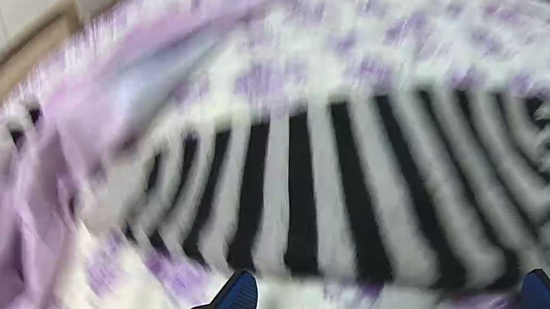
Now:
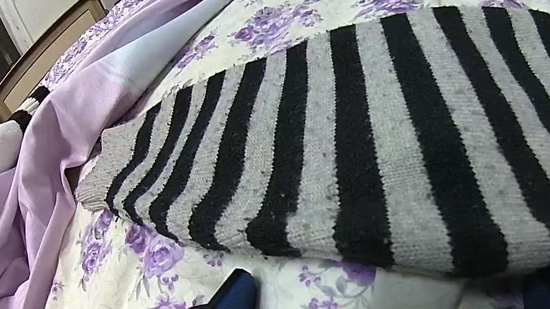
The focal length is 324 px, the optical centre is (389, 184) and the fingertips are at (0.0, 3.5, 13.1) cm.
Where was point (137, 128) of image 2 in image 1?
[145, 164]
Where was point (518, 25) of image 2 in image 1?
[475, 105]
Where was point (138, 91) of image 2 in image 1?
[139, 127]
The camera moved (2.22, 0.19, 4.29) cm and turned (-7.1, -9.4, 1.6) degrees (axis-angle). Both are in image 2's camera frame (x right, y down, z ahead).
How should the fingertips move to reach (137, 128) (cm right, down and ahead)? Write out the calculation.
Match in image 1: (145, 164)
Lens distortion: too large to triangulate
Estimated depth ≈ 16.5 cm
Right of the camera ≈ -16.9 cm
Down from the camera ≈ -3.8 cm
Offset = (right, down, depth) - fingertips = (-16.9, -3.8, 16.5) - (0.0, 3.5, 13.1) = (-16.9, -7.3, 3.4) cm
Is that point where the fingertips would close? no
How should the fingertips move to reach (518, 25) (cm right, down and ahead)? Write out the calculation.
Match in image 1: (475, 105)
Lens distortion: too large to triangulate
Estimated depth ≈ 15.3 cm
Right of the camera ≈ 7.1 cm
Down from the camera ≈ -8.8 cm
Offset = (right, down, depth) - fingertips = (7.1, -8.8, 15.3) - (0.0, 3.5, 13.1) = (7.1, -12.3, 2.2) cm
Is that point where the fingertips would close? no
